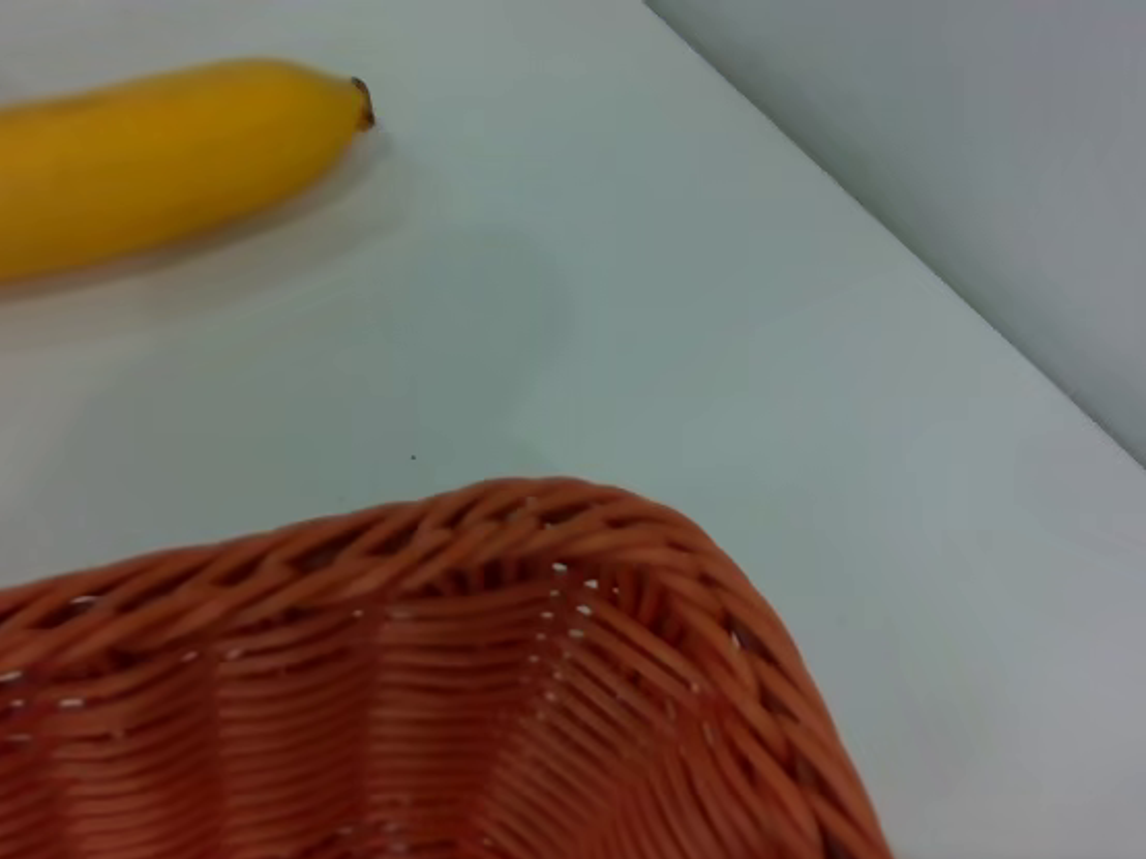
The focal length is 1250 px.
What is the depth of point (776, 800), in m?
0.181
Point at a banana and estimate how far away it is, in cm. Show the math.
Pixel: (50, 174)
Opposite edges: (82, 94), (106, 262)
Apparent size = sqrt((106 - 82)^2 + (262 - 94)^2) = 170 px
Physical size: about 3.8 cm
Distance from the camera = focal length * physical size / apparent size = 1250 * 3.8 / 170 = 27.9 cm
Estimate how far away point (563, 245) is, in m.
0.337
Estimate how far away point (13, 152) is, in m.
0.279
